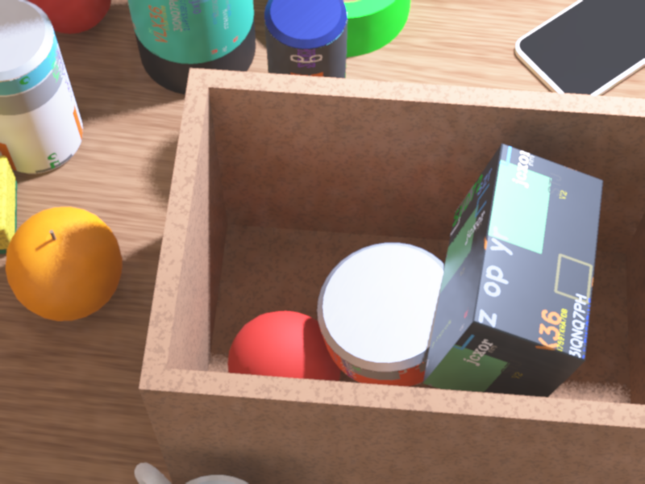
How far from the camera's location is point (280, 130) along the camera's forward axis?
30.12 inches

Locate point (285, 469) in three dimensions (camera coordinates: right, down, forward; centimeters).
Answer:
(-2.2, 13.4, 74.4)

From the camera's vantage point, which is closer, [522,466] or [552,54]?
[522,466]

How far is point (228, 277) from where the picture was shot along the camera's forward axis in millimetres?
859

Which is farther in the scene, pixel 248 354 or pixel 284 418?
pixel 248 354

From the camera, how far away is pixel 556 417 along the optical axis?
0.637m

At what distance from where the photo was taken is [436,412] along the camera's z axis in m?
0.639

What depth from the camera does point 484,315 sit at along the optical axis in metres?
0.647

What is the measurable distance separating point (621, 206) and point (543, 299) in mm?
176

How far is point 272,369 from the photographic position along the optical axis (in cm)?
75.6

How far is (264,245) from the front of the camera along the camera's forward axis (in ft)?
2.856

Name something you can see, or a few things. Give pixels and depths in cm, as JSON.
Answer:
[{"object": "box", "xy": [517, 279], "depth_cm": 66.6}]

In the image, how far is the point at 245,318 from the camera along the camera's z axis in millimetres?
845

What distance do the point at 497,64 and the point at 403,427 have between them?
1.230ft

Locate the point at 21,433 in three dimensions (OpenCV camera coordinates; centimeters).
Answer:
(-19.4, 12.3, 81.1)

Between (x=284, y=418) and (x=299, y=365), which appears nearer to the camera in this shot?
(x=284, y=418)

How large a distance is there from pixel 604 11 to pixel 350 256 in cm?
33.1

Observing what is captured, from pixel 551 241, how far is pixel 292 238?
237 millimetres
